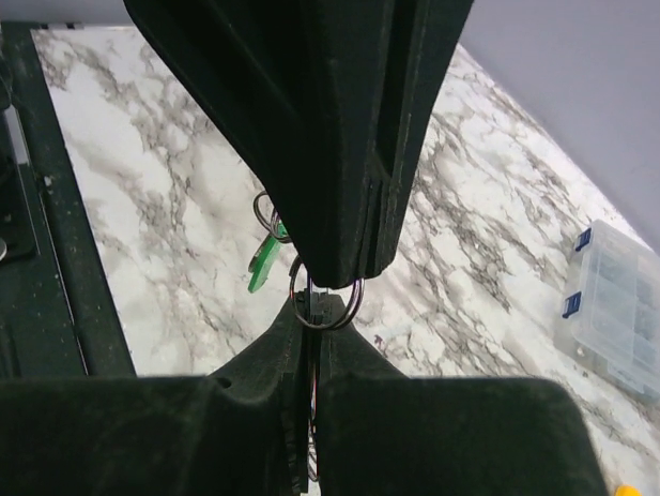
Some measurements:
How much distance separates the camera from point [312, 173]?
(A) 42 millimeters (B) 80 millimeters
(B)
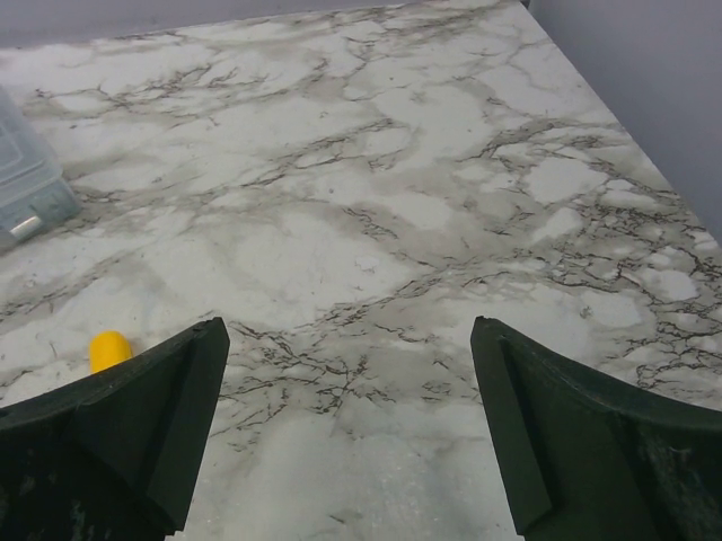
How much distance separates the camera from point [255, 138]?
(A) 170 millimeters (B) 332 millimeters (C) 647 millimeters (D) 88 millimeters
(B)
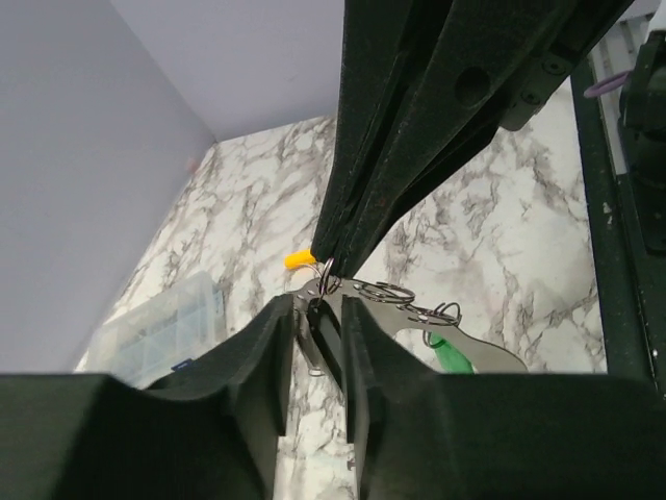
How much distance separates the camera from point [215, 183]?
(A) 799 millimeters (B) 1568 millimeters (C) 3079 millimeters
(A)
